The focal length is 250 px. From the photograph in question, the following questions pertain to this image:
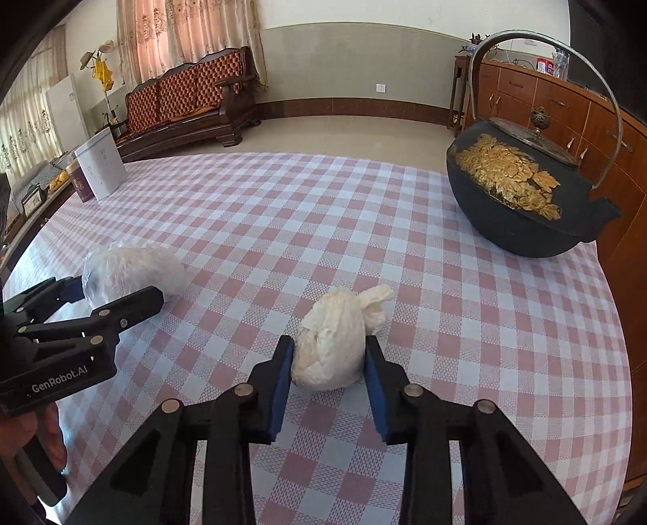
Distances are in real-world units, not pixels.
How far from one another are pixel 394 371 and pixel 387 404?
0.063ft

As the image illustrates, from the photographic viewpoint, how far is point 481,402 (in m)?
0.06

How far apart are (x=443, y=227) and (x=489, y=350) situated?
0.365 feet

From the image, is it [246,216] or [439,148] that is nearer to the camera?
[246,216]

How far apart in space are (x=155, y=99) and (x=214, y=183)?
2689 mm

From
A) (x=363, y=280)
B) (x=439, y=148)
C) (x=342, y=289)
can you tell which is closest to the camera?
(x=342, y=289)

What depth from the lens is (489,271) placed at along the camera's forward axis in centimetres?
15.7

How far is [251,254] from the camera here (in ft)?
0.60

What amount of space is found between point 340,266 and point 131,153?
254.3 cm

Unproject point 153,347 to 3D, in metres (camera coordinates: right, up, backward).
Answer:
(-0.116, -0.046, -0.133)

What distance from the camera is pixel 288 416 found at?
10.8cm

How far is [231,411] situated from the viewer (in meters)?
0.06

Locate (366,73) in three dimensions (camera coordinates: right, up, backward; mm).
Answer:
(353, 1791, -1599)

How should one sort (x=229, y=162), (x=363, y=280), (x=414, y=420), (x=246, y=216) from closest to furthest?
(x=414, y=420) < (x=363, y=280) < (x=246, y=216) < (x=229, y=162)

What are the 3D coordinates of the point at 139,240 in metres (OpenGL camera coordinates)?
(-0.202, 0.041, -0.210)

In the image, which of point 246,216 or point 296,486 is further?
point 246,216

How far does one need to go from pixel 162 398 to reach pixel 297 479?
0.294 feet

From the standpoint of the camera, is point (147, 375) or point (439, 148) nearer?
point (147, 375)

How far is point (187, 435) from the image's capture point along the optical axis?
59mm

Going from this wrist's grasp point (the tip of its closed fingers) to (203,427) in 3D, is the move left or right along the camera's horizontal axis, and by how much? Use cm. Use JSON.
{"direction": "left", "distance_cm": 4.1}

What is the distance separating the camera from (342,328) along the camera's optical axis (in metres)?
0.10

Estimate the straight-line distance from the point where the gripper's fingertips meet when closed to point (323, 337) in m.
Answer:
0.03

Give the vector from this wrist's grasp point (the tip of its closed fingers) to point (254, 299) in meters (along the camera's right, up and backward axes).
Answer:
(-0.048, 0.023, -0.026)

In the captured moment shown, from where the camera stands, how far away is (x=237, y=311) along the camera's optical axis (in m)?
0.15

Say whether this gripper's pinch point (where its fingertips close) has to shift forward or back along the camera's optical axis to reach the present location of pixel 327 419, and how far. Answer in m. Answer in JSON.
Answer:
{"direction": "back", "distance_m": 0.023}

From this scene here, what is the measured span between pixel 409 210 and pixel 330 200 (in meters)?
0.07

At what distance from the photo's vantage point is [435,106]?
1741 millimetres
